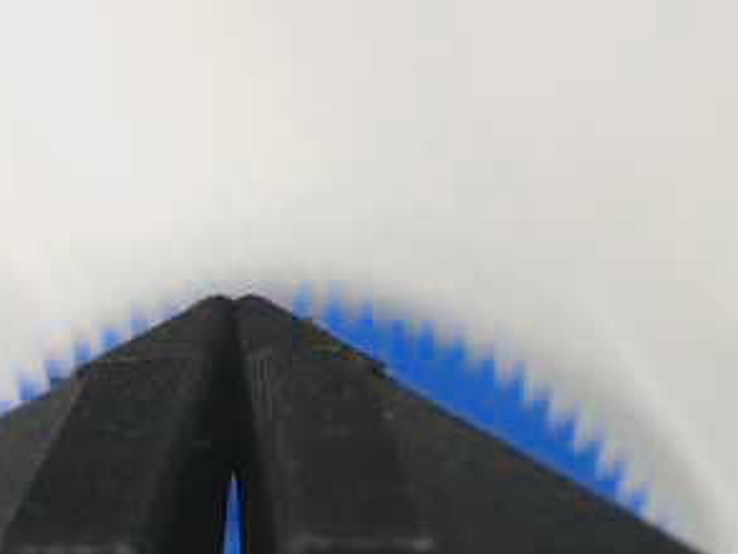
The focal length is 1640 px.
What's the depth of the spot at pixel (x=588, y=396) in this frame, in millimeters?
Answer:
250 millimeters
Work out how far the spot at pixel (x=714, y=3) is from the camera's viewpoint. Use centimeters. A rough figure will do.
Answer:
26 centimeters
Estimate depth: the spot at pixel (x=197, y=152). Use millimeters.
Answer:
261 millimeters
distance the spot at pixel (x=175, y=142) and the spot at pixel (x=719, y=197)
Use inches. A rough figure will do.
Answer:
3 inches
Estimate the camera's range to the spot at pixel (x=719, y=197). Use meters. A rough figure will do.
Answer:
0.26 meters
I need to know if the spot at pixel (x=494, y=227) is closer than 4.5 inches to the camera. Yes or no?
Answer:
no
